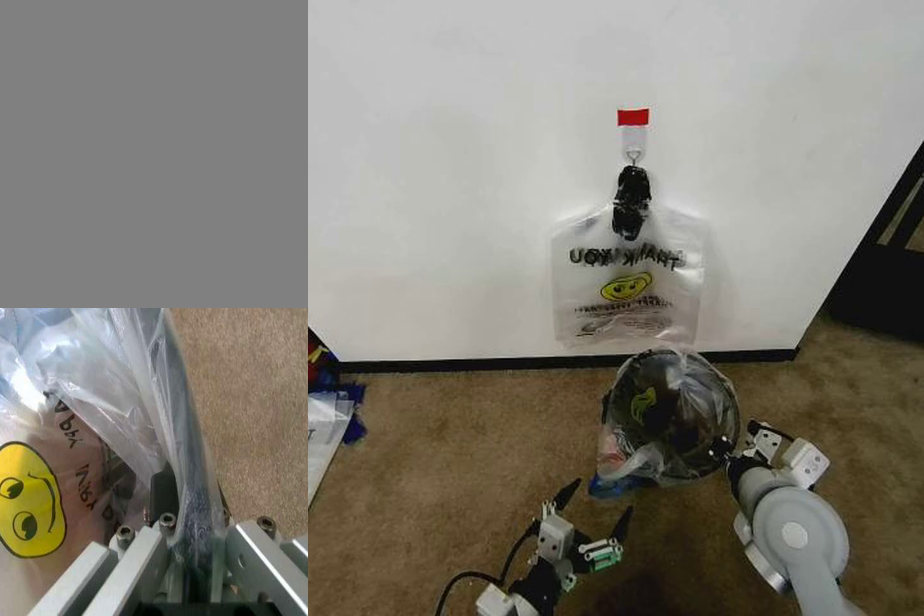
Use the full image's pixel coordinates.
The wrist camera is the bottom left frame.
From this vantage point, how far off is the spot at column 262, row 576 in meters?
Answer:
The depth is 0.07 m.
depth from camera for the spot at column 274, row 446
In meters, please.
Answer:
It's about 0.31 m away.
the camera and the spot at column 226, row 440 more than 0.71 m apart? Reply YES or NO.
Answer:
NO.
distance from the spot at column 274, row 446 to the spot at column 303, row 366 in meters?
Answer:
That's roughly 0.10 m.
Give me the direct distance from the spot at column 262, row 576 to the spot at column 226, row 440. In meters, please.
Answer:
0.30 m or so.
